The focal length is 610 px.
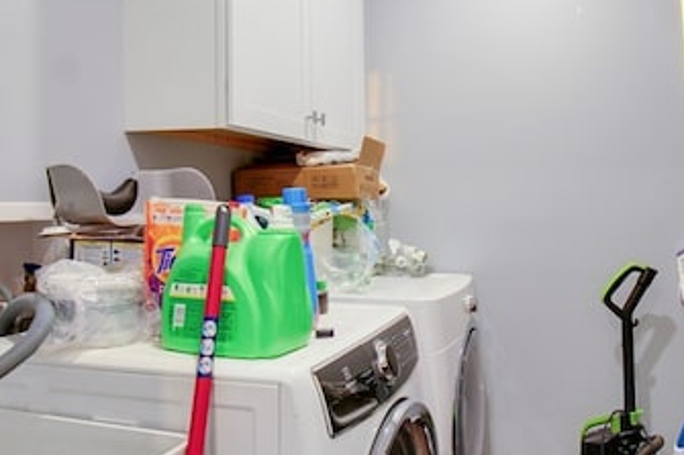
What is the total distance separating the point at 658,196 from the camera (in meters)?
2.24

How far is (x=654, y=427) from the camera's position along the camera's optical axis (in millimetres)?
2203

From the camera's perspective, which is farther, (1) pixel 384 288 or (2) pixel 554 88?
(2) pixel 554 88

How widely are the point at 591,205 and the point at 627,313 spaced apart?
1.54ft

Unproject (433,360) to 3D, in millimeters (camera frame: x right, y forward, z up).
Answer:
(261, 1669, -374)

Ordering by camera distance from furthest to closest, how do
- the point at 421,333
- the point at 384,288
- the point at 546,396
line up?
the point at 546,396, the point at 384,288, the point at 421,333

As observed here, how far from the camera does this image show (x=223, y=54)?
5.96ft

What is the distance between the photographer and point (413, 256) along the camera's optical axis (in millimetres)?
2364

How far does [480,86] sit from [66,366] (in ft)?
6.27

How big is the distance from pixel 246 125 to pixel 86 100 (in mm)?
420

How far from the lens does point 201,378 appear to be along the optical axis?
1011mm

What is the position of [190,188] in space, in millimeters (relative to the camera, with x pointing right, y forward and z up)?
(-414, 1788, 102)

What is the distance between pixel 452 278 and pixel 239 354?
4.46ft

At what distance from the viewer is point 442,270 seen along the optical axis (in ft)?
8.33

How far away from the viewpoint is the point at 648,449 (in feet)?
6.40

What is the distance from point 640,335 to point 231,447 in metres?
1.82

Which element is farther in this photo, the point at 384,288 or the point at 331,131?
the point at 331,131

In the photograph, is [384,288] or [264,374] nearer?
[264,374]

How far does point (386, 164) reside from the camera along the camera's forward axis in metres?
2.64

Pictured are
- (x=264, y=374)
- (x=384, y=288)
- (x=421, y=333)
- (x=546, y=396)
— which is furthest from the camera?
(x=546, y=396)

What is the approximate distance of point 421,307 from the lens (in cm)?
168

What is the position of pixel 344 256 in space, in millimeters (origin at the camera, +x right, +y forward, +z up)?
(15, 2149, -105)

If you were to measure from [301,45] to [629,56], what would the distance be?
1240 millimetres
